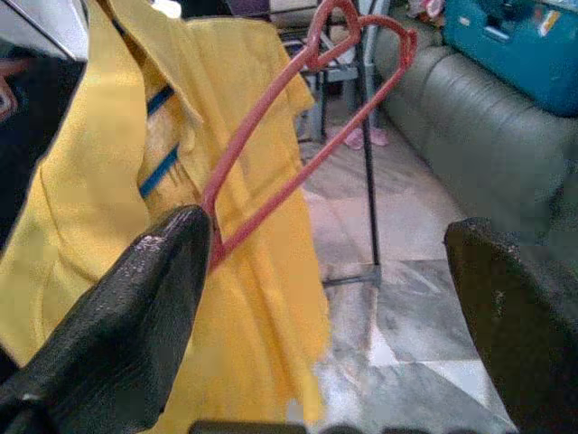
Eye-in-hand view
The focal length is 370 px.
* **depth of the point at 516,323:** 3 in
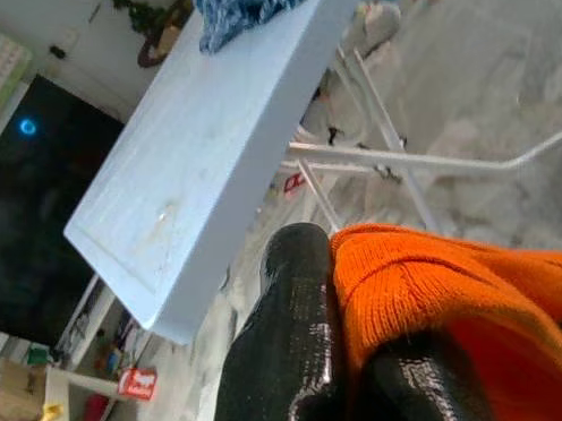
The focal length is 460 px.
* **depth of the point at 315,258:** 3 in
